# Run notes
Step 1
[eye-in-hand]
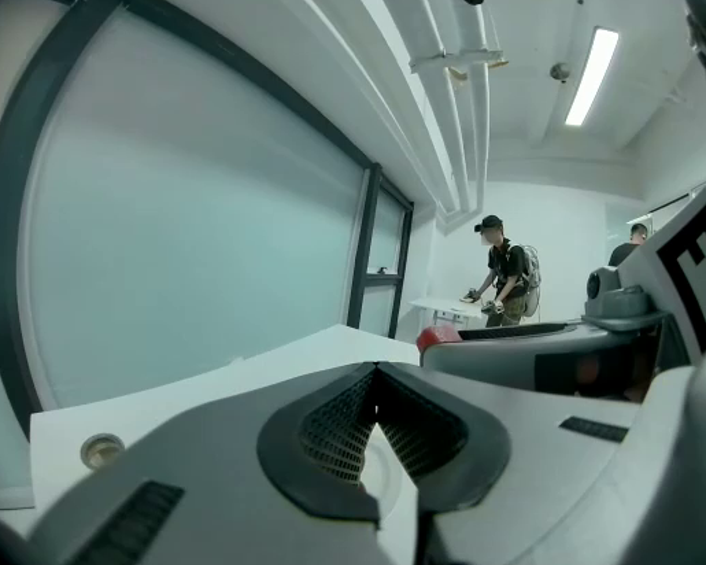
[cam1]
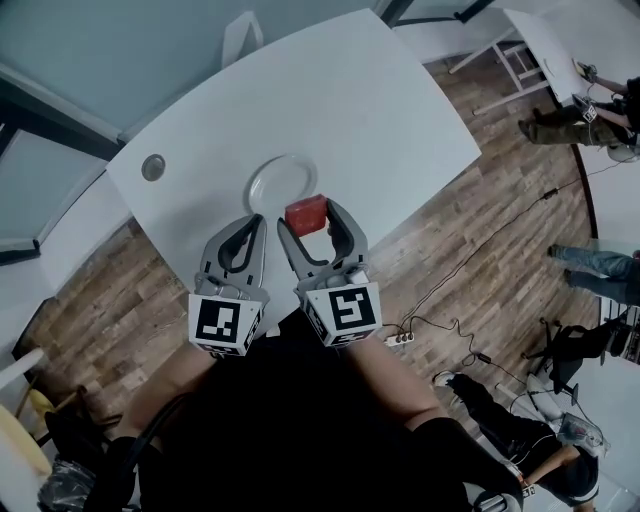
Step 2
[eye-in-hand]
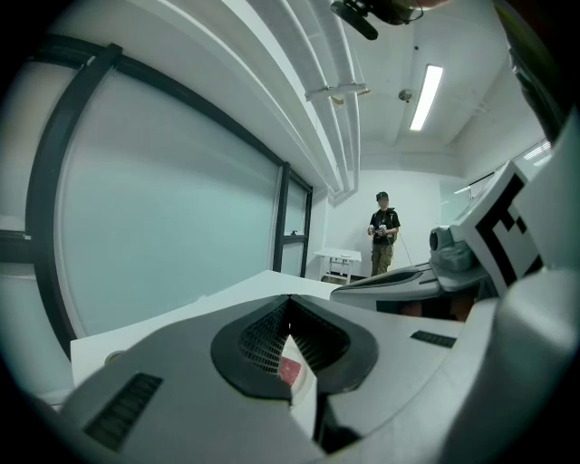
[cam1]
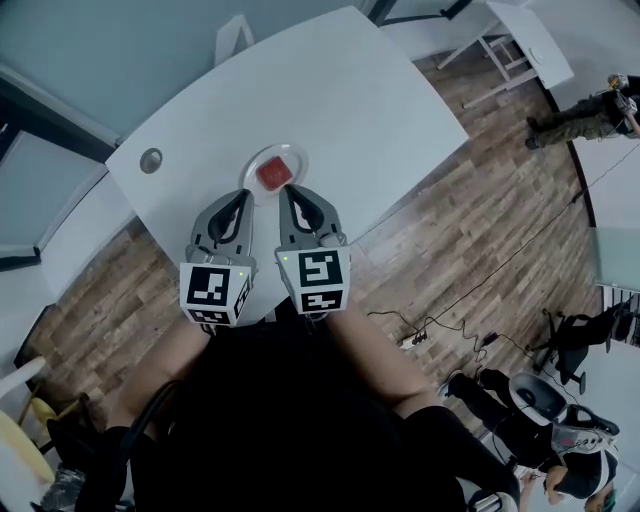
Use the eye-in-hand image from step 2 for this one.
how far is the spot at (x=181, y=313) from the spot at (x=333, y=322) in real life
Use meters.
roughly 0.48 meters
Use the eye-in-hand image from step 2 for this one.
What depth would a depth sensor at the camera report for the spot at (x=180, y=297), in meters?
roughly 0.67 meters
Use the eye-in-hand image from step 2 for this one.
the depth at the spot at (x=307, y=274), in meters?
roughly 2.36 meters
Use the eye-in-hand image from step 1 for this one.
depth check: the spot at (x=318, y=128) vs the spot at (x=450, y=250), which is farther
the spot at (x=450, y=250)
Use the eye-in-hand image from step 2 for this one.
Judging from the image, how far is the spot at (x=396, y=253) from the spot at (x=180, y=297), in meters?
roughly 3.59 meters
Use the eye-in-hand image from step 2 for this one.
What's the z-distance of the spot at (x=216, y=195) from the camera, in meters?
roughly 0.87 meters
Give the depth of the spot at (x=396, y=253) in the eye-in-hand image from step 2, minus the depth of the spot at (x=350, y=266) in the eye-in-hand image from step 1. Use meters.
1.04 meters
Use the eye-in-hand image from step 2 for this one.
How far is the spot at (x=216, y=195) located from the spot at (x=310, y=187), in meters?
roughly 1.74 meters
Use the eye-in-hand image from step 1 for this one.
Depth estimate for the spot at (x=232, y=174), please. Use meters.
roughly 0.71 meters
